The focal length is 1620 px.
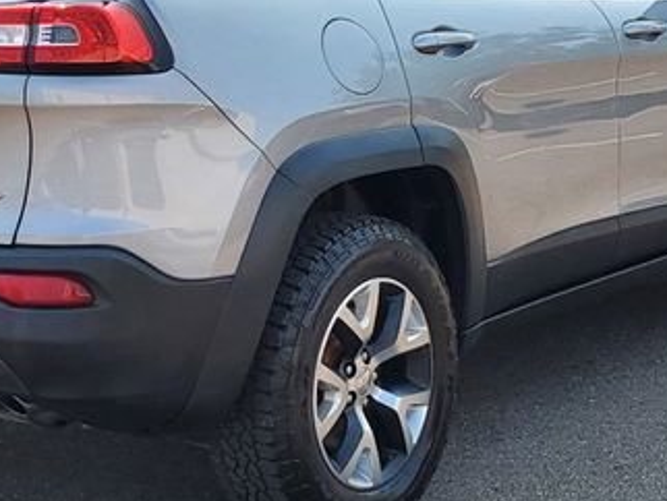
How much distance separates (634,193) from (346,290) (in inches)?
57.7

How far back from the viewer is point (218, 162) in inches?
138

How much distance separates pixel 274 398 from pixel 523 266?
113cm

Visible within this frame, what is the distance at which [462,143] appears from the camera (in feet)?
13.7

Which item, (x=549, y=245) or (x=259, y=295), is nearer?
(x=259, y=295)

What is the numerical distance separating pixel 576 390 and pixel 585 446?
518mm

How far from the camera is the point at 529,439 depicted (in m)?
4.71

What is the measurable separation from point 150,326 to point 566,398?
6.58ft

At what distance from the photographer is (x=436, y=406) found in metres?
4.17

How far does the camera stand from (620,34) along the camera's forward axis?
15.8ft

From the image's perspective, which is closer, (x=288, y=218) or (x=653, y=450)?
(x=288, y=218)

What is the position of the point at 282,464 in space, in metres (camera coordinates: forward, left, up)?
(3.73, 0.12, -0.49)

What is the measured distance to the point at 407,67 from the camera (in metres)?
4.02

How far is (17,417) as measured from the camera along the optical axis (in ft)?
11.7

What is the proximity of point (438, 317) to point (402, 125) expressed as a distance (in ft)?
1.70

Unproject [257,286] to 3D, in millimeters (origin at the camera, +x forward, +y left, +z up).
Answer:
(3598, 167, -80)

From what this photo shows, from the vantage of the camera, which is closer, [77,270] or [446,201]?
[77,270]

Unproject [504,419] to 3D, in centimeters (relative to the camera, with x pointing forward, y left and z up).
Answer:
(488, -50, -50)

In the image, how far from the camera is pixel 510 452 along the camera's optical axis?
4.61 meters

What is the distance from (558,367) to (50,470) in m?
1.79

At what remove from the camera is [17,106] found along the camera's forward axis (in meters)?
3.31
